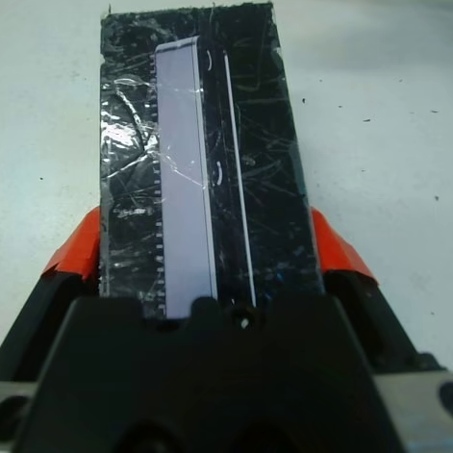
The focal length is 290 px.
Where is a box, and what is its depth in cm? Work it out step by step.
Pixel: (205, 208)
Edges: (101, 169), (298, 153)
Span in the image = √((298 - 101)² + (169 - 153)²) = 198 px
Physical span ≈ 6.2 cm
Depth = focal length · physical span / span in the image = 290 · 6.2 / 198 = 9.1 cm
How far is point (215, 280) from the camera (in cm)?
8.2
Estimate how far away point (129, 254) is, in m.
0.085
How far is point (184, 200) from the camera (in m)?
0.088
